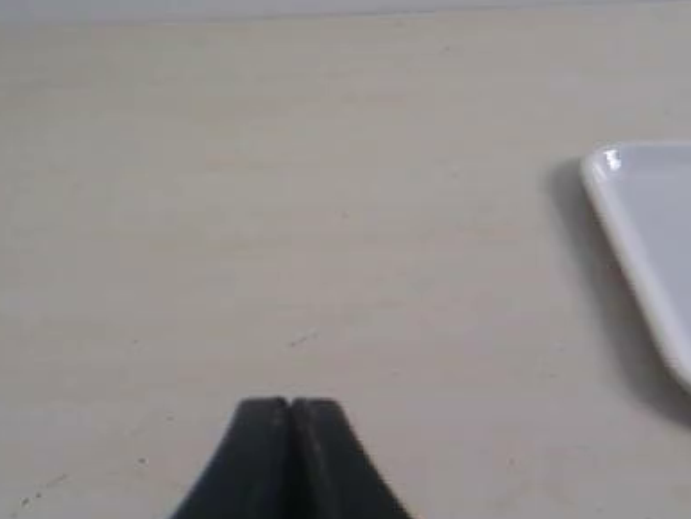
Operator: Find the real distance, not the image one, between the spot at pixel (489, 510) and the spot at pixel (672, 324). Report lengths in centimeters. Roughly is fine. Return JSON.
Robot: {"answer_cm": 12}
Operator: Please report the distance between the lens and the spot at pixel (491, 95). Report lengths in centimeters. Roughly is fine. Return JSON.
Robot: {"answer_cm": 55}
Operator: Looking at this photo, is the spot at pixel (251, 448) or the spot at pixel (672, 324) farther from where the picture was taken? Return JSON.
Robot: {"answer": "spot at pixel (672, 324)"}
Operator: Estimate how far the spot at pixel (251, 27) lies from the spot at pixel (251, 448) in the physical scene. Report lengths in centimeters. Roughly is fine. Return JSON.
Robot: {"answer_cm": 58}
Operator: How far into the scene is the spot at pixel (573, 43), counting from the camera, in centimeters? Roughly is fine. Return JSON.
Robot: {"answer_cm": 61}
Operator: Where along the depth axis is the spot at pixel (251, 27), counting from the camera, in centimeters? Roughly is fine. Return JSON.
Robot: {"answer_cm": 64}
Operator: The spot at pixel (491, 95) is how far from the spot at pixel (573, 43), in centimeters? Roughly is fine. Return JSON.
Robot: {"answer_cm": 10}
